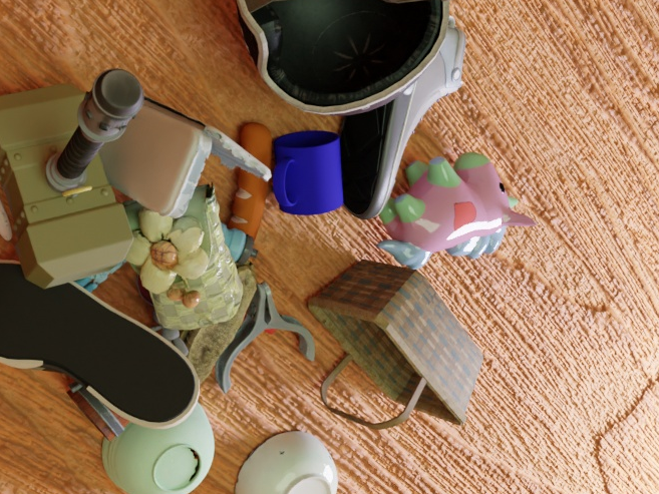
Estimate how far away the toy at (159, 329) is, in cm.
111.3
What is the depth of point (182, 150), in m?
0.91
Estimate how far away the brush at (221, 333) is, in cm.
114.6
